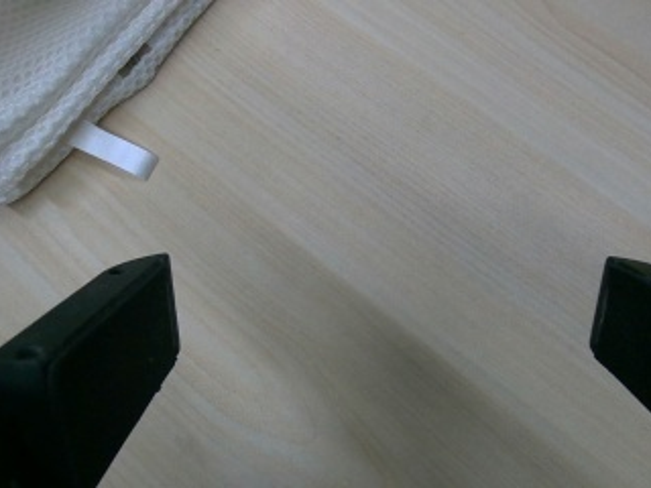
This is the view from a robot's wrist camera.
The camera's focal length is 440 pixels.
How far off is the spot at column 468, row 468 from whoever took this picture? Round it.
=> 5 inches
Is the spot at column 155, row 41 set back farther from the camera than the spot at column 112, row 312?
=> Yep
The spot at column 647, row 314 nearer to the lens than the spot at column 296, row 263?
=> Yep
Give me the depth of the spot at column 629, row 39. Round it.
=> 6 inches
Compute the depth of the spot at column 267, row 393 in camera coordinates. Round it.
=> 6 inches
